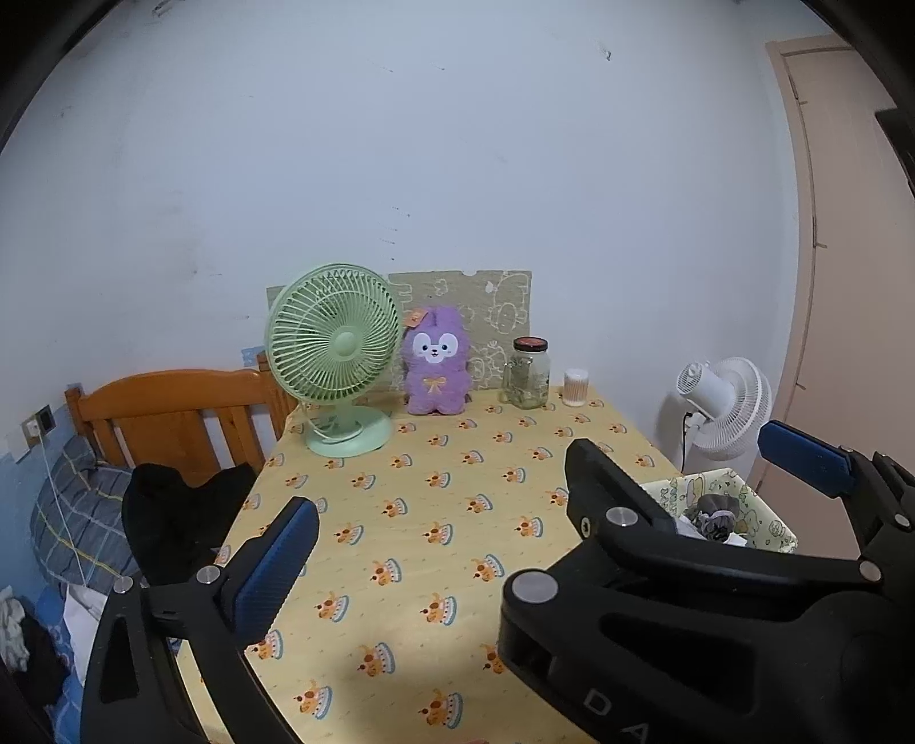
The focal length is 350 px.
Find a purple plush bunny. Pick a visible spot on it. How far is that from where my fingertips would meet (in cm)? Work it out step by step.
Where the fingertips would meet: at (460, 491), depth: about 13.1 cm
Purple plush bunny: at (436, 347), depth: about 69.4 cm
Ahead = object depth - fingertip depth = 69.4 - 13.1 = 56.3 cm
Right of the fingertips: about -4.9 cm
Down from the fingertips: about -13.8 cm
Distance = sqrt(ahead^2 + right^2 + down^2) = sqrt(56.3^2 + (-4.9)^2 + (-13.8)^2) = 58.2 cm
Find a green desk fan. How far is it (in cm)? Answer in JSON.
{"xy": [331, 342], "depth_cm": 46.0}
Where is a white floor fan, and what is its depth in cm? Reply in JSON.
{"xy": [729, 394], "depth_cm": 70.7}
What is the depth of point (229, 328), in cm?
68.5
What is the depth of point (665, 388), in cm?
90.1
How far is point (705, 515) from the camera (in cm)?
30.4
